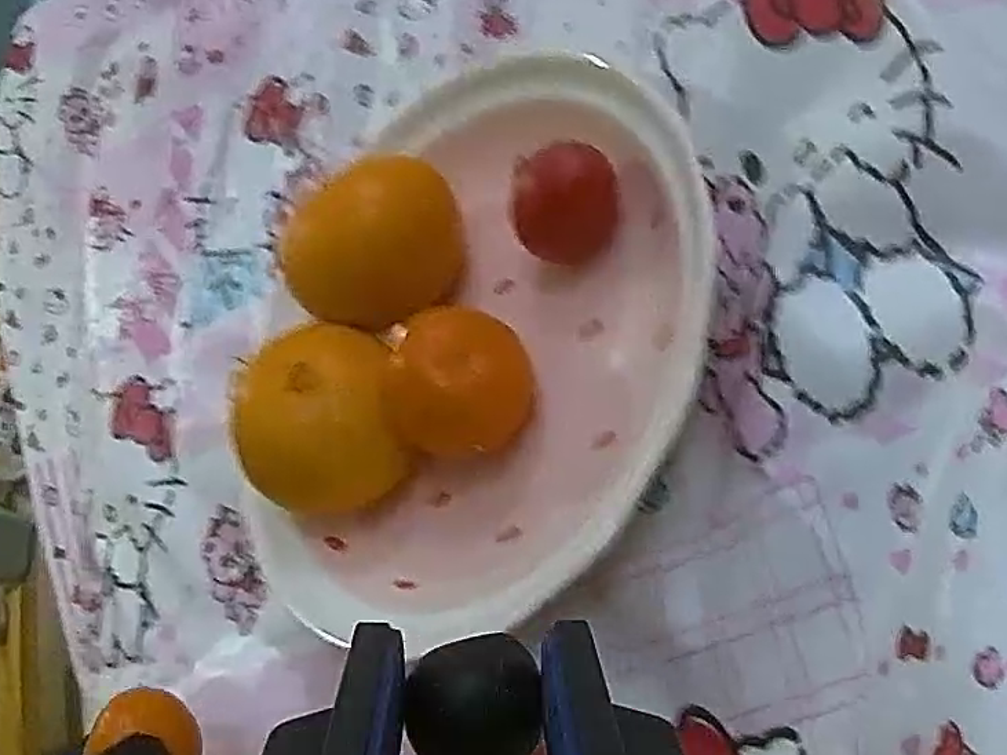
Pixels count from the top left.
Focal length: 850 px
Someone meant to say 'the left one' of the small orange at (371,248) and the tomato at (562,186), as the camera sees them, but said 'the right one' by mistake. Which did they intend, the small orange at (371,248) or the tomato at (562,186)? the small orange
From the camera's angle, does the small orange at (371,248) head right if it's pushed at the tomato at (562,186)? yes
